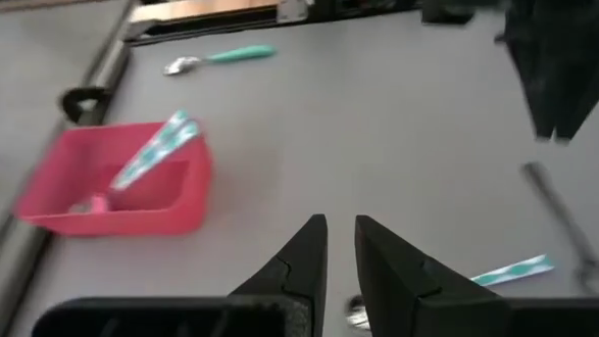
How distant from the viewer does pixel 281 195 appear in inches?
15.70

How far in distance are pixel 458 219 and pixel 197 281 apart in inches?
11.29

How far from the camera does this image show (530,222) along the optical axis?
0.337m

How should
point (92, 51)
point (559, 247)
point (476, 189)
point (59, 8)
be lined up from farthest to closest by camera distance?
point (59, 8), point (92, 51), point (476, 189), point (559, 247)

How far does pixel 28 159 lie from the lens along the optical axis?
1.806 m

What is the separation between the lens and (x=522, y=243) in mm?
324

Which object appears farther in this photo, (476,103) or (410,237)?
(476,103)

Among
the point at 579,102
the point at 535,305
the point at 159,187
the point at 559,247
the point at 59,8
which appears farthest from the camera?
the point at 59,8

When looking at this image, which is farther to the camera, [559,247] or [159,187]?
[159,187]

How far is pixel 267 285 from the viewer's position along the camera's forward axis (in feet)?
0.202

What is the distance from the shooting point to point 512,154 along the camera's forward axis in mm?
387

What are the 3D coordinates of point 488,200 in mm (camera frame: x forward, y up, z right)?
(357, -36, 210)

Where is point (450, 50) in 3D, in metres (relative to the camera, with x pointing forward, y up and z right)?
(0.510, 0.185, 0.238)

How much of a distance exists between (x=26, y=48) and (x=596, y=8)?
3273 millimetres

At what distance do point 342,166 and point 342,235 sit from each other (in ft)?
0.300

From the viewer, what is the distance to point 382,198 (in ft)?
1.239

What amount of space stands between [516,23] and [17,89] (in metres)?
2.846

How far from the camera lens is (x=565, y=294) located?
0.957 feet

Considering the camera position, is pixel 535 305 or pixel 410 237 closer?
pixel 535 305

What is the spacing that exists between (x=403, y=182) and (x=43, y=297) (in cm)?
41.9

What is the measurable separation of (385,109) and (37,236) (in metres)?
0.461

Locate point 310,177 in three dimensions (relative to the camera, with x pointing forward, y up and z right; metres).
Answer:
(0.409, -0.011, 0.014)

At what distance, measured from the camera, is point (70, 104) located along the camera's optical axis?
525 mm
